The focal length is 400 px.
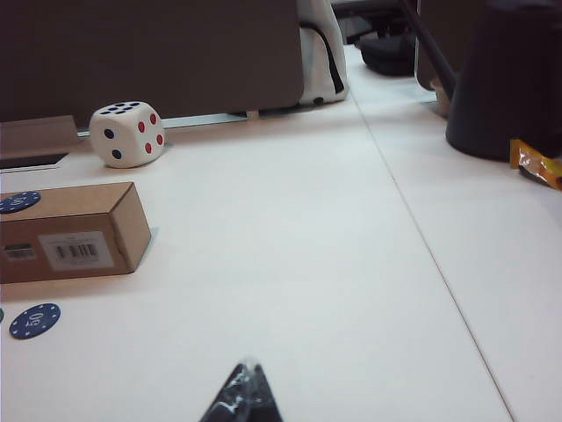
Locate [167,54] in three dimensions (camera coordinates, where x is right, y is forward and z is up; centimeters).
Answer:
(-20.7, 69.9, 26.9)

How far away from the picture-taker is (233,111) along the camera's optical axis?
75.4 centimetres

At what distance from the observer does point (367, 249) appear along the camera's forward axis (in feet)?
1.243

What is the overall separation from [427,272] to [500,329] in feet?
0.241

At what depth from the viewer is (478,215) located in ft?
1.352

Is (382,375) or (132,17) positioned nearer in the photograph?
(382,375)

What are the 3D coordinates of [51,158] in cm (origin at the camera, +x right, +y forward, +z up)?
(-40.4, 69.2, 8.8)

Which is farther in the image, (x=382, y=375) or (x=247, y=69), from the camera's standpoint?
(x=247, y=69)

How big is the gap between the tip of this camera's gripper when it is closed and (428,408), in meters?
0.189

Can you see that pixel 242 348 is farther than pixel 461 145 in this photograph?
No

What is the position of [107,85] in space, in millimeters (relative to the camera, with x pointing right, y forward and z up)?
(-323, 726, 224)

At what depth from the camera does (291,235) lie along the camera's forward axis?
0.412m

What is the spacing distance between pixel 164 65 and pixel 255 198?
369 millimetres

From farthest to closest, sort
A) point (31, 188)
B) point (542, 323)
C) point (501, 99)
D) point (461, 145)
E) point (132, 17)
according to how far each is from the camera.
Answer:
point (132, 17) → point (31, 188) → point (461, 145) → point (501, 99) → point (542, 323)

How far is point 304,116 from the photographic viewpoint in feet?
2.465

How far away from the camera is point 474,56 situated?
51.0 cm

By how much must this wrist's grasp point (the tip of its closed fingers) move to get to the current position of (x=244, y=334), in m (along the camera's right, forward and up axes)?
(-0.022, 0.205, -0.057)

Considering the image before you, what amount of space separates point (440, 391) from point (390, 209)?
222 millimetres

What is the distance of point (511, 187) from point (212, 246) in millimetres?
339

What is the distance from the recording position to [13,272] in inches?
15.01

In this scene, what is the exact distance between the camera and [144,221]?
418 mm

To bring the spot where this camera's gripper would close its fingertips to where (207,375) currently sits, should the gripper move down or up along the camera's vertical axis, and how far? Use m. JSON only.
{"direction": "down", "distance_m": 0.076}

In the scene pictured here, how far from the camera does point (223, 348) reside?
0.958ft

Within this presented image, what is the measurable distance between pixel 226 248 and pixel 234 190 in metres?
0.130

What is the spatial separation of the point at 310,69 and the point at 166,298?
0.553 meters

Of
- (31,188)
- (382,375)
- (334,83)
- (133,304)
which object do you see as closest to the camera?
(382,375)

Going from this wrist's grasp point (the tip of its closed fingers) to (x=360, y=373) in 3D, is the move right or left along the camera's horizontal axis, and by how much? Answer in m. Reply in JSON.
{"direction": "right", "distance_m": 0.058}
